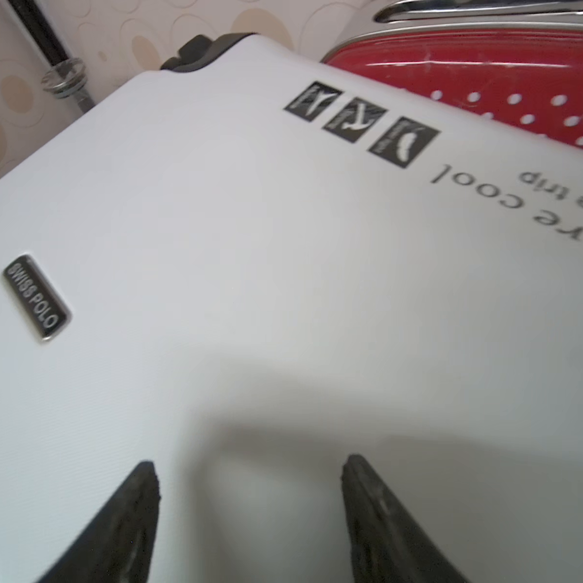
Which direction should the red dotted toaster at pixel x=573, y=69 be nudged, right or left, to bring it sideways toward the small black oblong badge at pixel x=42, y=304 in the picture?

left

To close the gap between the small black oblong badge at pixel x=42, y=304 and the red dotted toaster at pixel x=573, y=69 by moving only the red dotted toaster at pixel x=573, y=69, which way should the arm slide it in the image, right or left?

left

